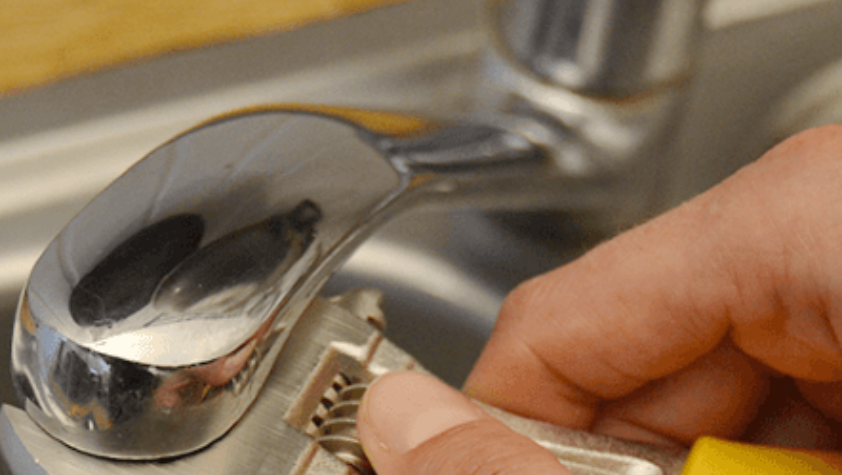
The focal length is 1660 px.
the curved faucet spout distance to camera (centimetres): 26
